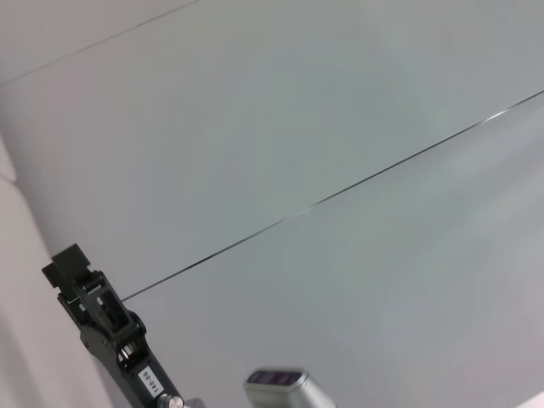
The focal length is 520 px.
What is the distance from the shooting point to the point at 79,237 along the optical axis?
70.7 centimetres

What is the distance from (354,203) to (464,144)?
181 millimetres

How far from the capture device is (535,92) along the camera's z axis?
0.77 m

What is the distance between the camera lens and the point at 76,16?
753mm

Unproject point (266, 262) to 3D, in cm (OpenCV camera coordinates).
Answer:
(0.0, 7.7, 71.6)

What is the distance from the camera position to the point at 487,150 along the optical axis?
29.51 inches

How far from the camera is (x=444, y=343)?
0.71 meters

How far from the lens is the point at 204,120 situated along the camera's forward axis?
0.74m

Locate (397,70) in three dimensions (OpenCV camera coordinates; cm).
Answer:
(19.1, -20.1, 76.4)

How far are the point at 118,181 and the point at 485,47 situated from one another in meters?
0.57

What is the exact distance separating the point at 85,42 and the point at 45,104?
0.352 ft

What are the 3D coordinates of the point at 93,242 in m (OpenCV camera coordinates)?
(-0.236, 0.049, 0.707)

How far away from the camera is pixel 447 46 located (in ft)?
2.53

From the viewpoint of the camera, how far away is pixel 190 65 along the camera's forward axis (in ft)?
2.46

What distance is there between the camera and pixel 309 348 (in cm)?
70.2

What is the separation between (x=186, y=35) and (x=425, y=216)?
43.1 centimetres

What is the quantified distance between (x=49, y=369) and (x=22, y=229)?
18.6 centimetres

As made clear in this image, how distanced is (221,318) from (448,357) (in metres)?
0.31
